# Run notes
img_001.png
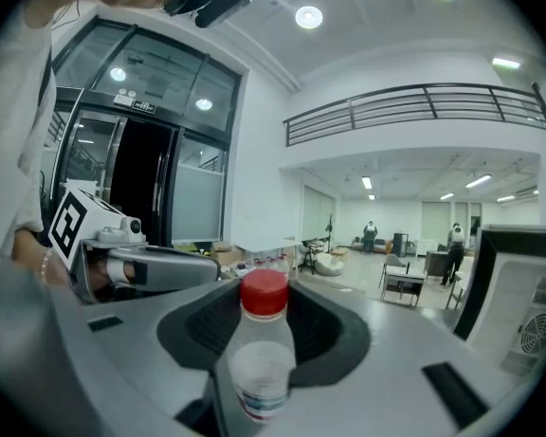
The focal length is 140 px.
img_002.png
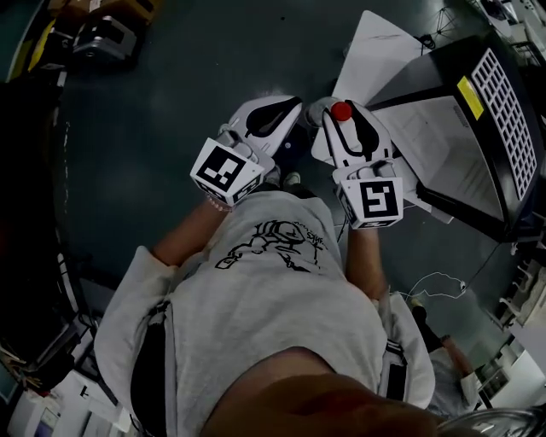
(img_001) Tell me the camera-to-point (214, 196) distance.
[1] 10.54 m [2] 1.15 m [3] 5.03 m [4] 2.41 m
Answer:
4
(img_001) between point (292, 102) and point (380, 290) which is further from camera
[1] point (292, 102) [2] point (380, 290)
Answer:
1
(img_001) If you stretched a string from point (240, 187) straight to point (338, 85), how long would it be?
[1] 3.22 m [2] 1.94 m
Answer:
1
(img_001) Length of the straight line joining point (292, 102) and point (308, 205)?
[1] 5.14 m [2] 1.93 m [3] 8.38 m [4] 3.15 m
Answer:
4
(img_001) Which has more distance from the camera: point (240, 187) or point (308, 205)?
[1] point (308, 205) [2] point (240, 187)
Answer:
1
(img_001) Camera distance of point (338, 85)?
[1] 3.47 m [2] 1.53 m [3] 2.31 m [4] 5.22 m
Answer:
3
